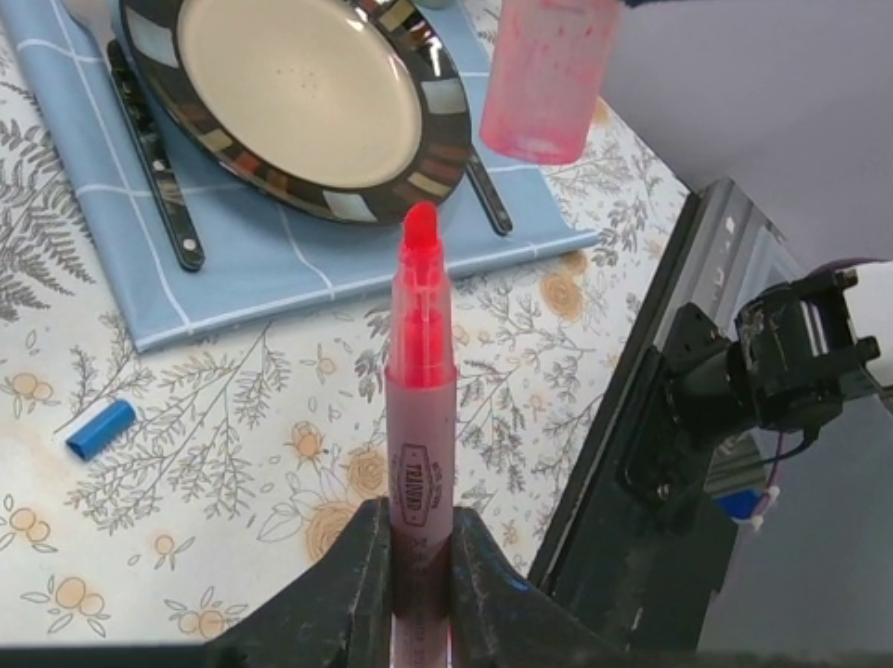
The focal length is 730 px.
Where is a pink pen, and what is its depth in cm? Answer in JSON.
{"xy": [424, 373], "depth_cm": 10.7}
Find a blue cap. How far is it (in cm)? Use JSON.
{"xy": [90, 442], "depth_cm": 31.8}
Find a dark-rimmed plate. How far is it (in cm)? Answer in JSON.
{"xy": [320, 86], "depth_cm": 45.3}
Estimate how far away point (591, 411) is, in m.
0.507
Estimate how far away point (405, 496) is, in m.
0.120
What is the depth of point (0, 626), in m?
0.286
